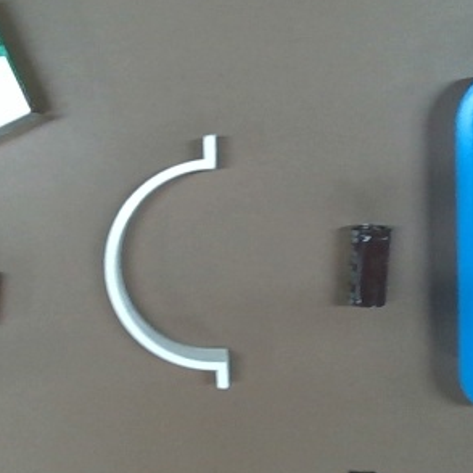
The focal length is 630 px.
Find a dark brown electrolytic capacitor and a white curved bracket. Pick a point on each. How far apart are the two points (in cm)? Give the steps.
Dark brown electrolytic capacitor: pixel (369, 238), depth ≈ 47.6 cm
White curved bracket: pixel (213, 359), depth ≈ 50.2 cm
Difference in the image plane ≈ 15.2 cm
Depth difference = 50.2 − 47.6 = 2.6 cm
Straight-line distance = √(difference in the image plane² + depth difference²) = √(15.2² + 2.6²) = 15.4 cm
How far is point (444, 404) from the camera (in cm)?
52.4
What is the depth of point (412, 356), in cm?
51.7
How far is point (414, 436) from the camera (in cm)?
53.1
